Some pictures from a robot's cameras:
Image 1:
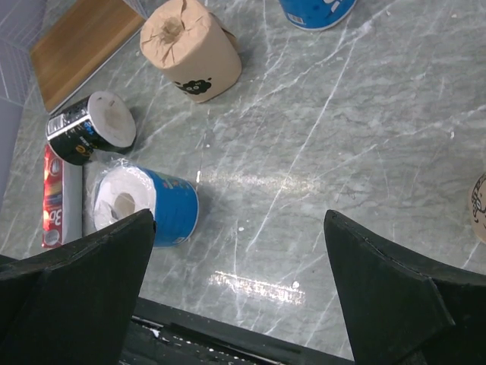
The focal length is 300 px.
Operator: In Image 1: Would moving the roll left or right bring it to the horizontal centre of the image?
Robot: right
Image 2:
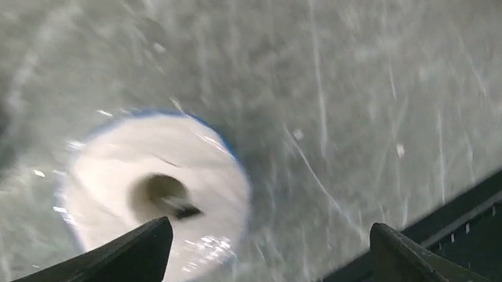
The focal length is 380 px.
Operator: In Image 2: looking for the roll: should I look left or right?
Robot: left
